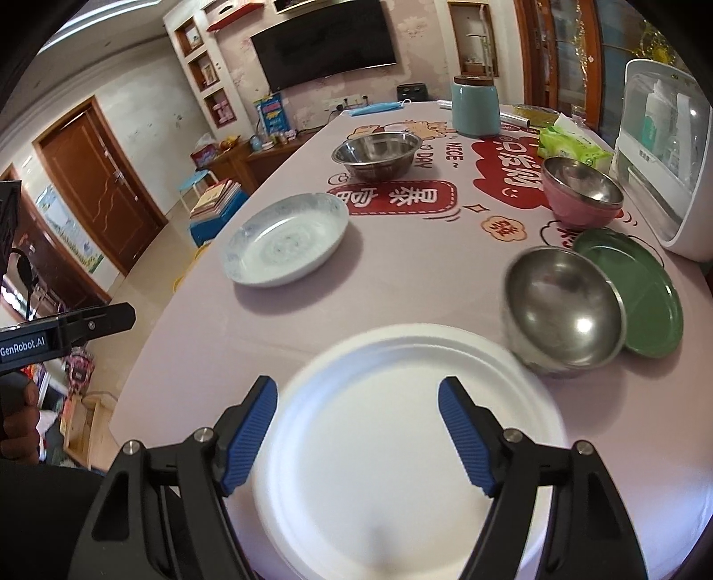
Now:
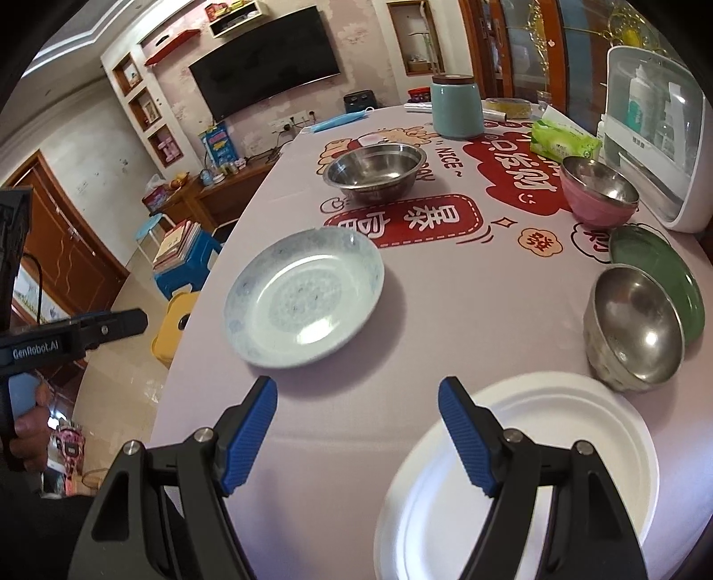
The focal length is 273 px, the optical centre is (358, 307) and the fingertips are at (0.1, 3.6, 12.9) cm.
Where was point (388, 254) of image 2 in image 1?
[363, 220]
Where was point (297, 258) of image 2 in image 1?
[293, 214]
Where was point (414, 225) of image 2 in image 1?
[394, 201]
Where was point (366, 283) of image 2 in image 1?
[333, 238]
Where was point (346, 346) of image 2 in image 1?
[300, 279]
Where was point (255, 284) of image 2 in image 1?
[256, 230]
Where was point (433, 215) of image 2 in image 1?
[415, 195]
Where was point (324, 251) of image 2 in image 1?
[314, 212]
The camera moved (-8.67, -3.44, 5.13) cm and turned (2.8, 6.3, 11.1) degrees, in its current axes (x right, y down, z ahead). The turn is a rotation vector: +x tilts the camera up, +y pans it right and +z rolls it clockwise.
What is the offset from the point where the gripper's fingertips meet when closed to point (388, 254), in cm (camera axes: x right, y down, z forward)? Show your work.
Match in image 1: (363, 220)
Lens distortion: small
Without the rotation = (363, 220) rotated by (-2.8, -6.3, -11.1) degrees = (318, 237)
Parallax in x = 318 - 388 = -70 px
Pixels from centre = 318 - 358 = -40 px
Depth = (focal length * move right - pixels from centre * move ahead) / parallax = (273 * (-8.67) - (-40) * 5.13) / (-70) = (-2366.91 - (-205.2)) / (-70) = -2161.71 / (-70) = 30.9 cm
Right of the camera = (x - centre x) * depth / focal length = (388 - 358) * 30.9 / 273 = 3.4 cm
Down from the camera = (y - centre y) * depth / focal length = (254 - 307) * 30.9 / 273 = -6.0 cm
From the fingertips = (right, down, depth) - fingertips = (3.4, -6.0, 30.9) - (0.1, 3.6, 12.9) = (3.3, -9.6, 18.0) cm
If I closed now, would that point be between the fingertips? no
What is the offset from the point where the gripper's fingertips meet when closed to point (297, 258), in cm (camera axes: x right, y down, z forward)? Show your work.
Match in image 1: (293, 214)
Lens distortion: too large to triangulate
Depth: about 32.3 cm
Right of the camera: about -7.5 cm
Down from the camera: about -6.0 cm
From the fingertips = (right, down, depth) - fingertips = (-7.5, -6.0, 32.3) - (0.1, 3.6, 12.9) = (-7.6, -9.6, 19.4) cm
If I closed now, would that point be between the fingertips? no
